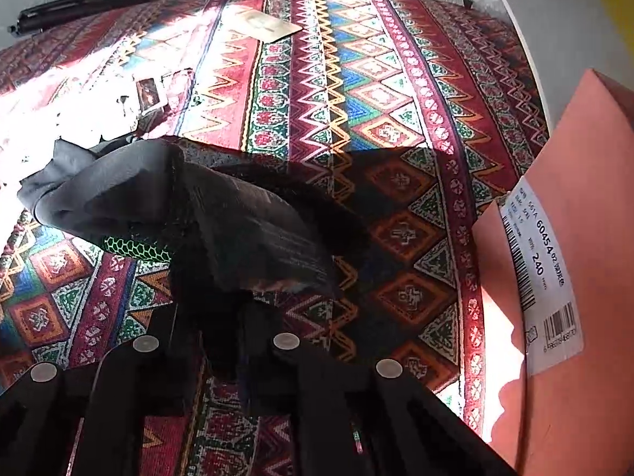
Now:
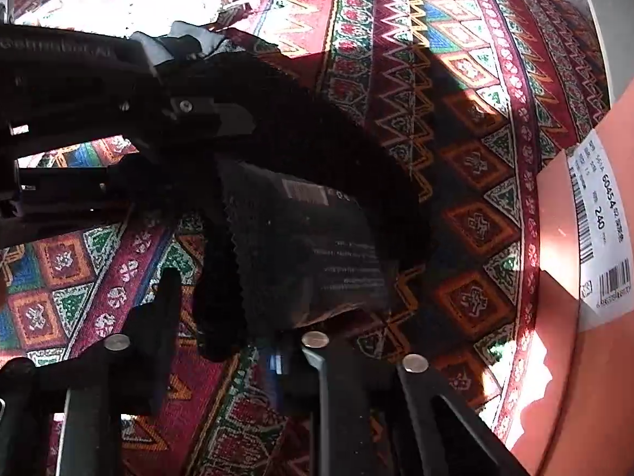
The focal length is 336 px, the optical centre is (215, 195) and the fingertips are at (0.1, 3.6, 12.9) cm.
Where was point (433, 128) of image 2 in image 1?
[356, 209]
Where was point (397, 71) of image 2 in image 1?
[314, 157]
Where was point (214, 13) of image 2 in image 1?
[133, 121]
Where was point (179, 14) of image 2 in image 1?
[101, 126]
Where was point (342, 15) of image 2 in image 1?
[257, 103]
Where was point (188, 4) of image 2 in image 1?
[109, 113]
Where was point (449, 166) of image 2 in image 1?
[375, 244]
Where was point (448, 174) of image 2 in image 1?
[375, 253]
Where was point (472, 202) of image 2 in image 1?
[402, 275]
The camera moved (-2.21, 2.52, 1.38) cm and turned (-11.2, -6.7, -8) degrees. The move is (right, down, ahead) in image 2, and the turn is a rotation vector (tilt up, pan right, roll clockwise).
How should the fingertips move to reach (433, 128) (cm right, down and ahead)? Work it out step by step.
Same point in image 1: (356, 209)
Lens distortion: too large to triangulate
Depth by eye ≈ 16.3 cm
Right of the camera ≈ 12.8 cm
Down from the camera ≈ -3.9 cm
Offset = (right, down, depth) - fingertips = (12.8, -3.9, 16.3) - (0.1, 3.6, 12.9) = (12.7, -7.5, 3.4) cm
If I closed now, would that point be between the fingertips? no
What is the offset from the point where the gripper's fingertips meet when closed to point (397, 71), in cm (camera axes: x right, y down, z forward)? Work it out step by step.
Same point in image 1: (314, 157)
Lens distortion: too large to triangulate
Depth by eye ≈ 18.4 cm
Right of the camera ≈ 11.8 cm
Down from the camera ≈ -8.0 cm
Offset = (right, down, depth) - fingertips = (11.8, -8.0, 18.4) - (0.1, 3.6, 12.9) = (11.7, -11.6, 5.5) cm
If I closed now, would that point be between the fingertips? no
